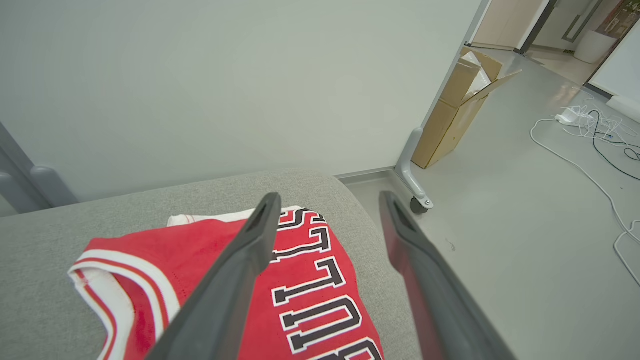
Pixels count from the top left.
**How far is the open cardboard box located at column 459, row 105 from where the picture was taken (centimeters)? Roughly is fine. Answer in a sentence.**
The estimated depth of the open cardboard box located at column 459, row 105 from the camera is 84 centimeters.

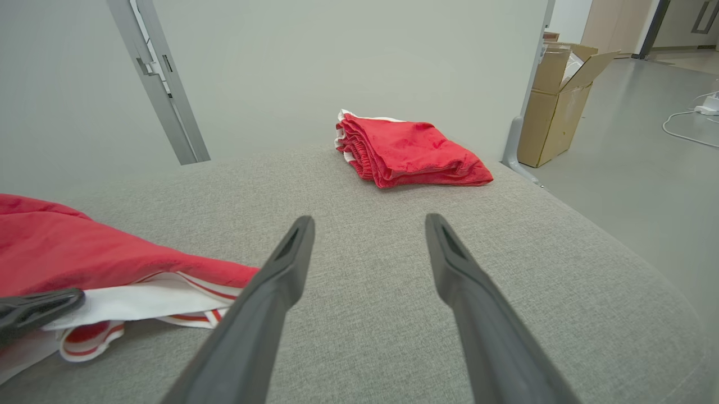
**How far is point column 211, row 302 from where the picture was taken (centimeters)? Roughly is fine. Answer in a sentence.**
The estimated depth of point column 211, row 302 from the camera is 20 centimeters.

